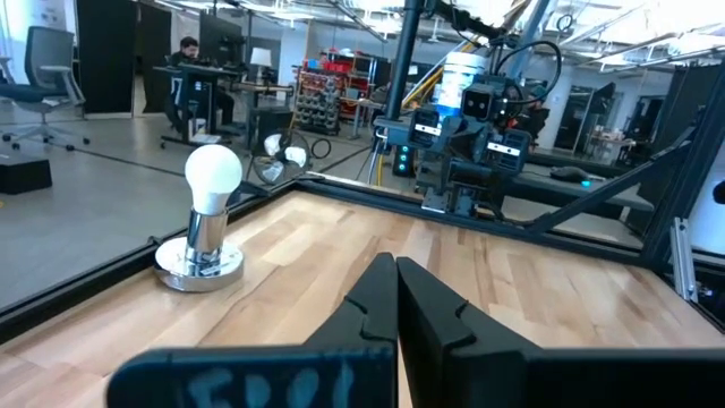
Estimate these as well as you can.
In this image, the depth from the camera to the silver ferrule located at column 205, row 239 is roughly 34.9cm.
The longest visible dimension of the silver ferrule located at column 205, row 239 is 4.6cm.
